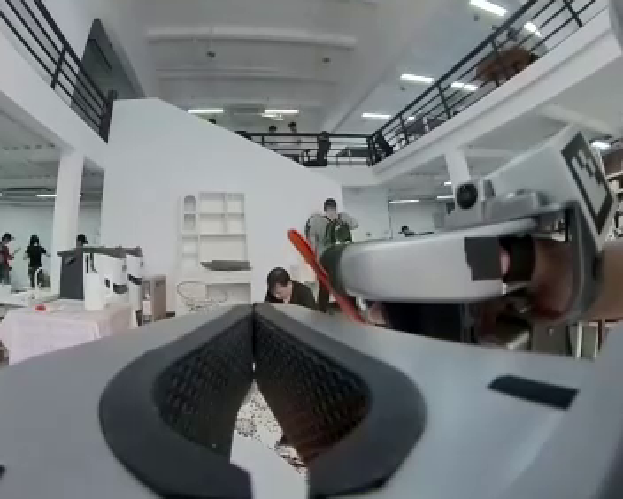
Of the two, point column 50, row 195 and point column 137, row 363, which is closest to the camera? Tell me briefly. Point column 137, row 363.
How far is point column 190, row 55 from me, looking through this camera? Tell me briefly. Estimated at 14.8 feet.
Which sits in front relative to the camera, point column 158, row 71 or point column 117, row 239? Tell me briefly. Point column 117, row 239, it seems.
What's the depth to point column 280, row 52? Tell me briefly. The camera is 16.6 feet from point column 280, row 52.
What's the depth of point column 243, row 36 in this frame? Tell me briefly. Around 14.2 feet.
